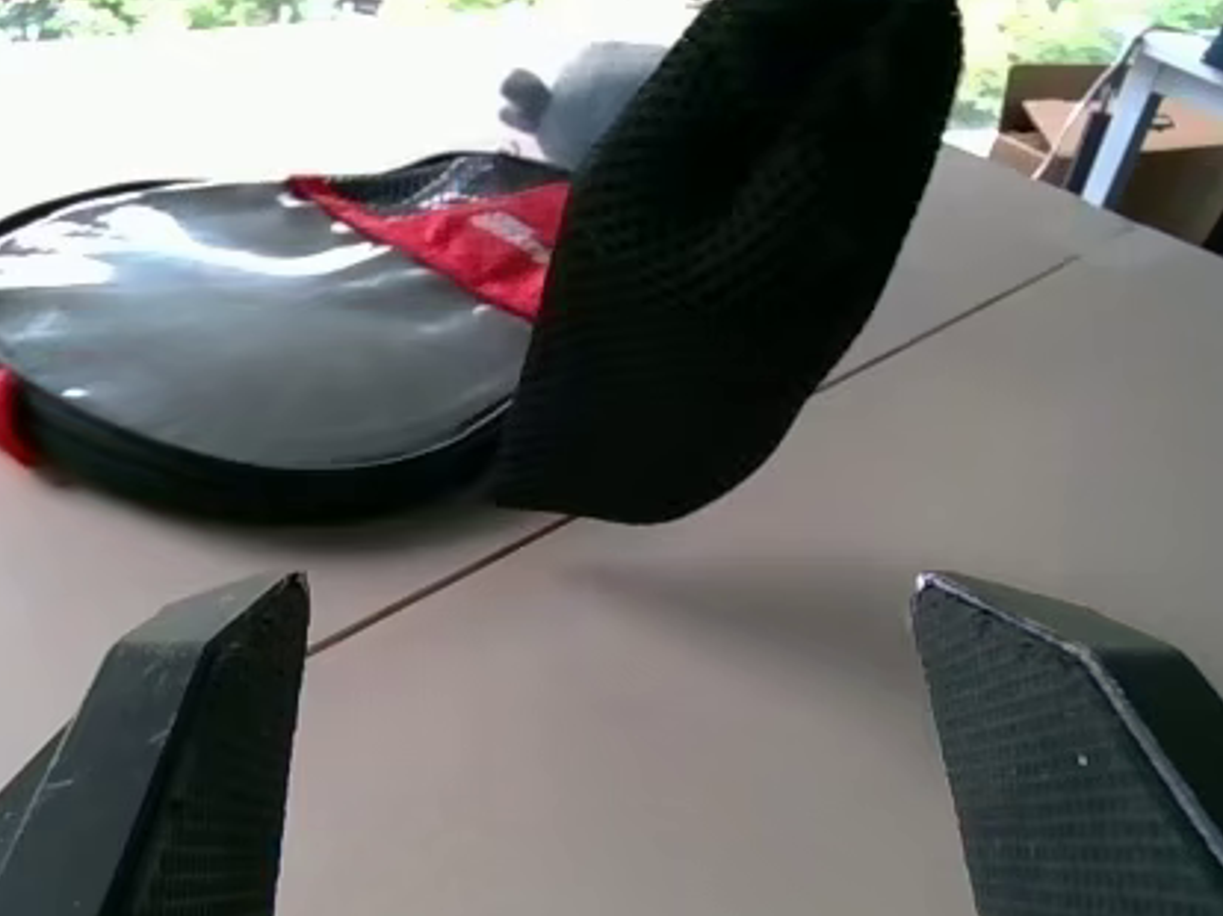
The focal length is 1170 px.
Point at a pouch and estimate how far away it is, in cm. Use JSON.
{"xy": [734, 252], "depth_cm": 21.5}
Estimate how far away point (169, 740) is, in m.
0.07
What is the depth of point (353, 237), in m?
0.39
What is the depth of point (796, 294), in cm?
21.8
